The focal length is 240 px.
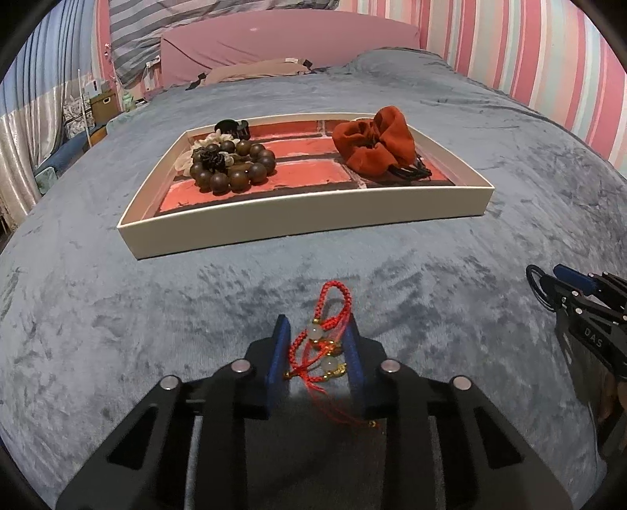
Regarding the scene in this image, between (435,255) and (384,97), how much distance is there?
27.84 inches

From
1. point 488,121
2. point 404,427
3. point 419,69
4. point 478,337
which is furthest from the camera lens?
point 419,69

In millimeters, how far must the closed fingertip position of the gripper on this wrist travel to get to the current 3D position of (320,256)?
45

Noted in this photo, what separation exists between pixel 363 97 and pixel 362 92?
109mm

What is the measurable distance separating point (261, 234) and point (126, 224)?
0.102 m

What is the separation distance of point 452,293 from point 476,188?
0.107 meters

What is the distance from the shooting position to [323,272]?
14.9cm

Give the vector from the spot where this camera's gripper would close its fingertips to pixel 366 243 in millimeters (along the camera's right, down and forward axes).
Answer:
(37, -45, 39)

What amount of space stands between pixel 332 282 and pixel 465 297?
9.1 centimetres

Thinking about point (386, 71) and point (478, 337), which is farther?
point (386, 71)

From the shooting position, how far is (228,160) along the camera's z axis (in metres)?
0.248

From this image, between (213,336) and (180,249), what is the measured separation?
76 millimetres

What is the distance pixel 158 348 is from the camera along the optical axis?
110mm

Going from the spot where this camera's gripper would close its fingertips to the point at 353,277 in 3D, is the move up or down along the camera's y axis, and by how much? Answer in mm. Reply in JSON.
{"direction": "up", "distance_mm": 22}

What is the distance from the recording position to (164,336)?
4.55 inches

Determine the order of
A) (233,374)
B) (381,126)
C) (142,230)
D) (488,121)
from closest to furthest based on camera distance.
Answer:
(233,374) < (142,230) < (381,126) < (488,121)

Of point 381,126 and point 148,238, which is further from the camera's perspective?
point 381,126

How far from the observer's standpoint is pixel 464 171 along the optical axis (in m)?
0.217

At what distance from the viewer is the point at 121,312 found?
12.4cm

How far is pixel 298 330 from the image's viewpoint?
121mm

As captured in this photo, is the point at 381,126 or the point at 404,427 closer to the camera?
the point at 404,427

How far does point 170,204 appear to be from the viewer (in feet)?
0.674

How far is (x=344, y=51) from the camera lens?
124.1cm

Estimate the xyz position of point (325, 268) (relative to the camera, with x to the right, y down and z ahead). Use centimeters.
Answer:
(0.7, 0.7, 15.2)

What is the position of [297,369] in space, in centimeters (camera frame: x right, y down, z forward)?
(-0.8, 5.3, 10.6)

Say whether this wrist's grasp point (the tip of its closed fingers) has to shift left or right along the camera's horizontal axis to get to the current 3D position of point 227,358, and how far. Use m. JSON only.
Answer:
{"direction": "left", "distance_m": 0.044}

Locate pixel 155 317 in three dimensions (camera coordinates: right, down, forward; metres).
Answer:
(-0.098, 0.038, 0.123)
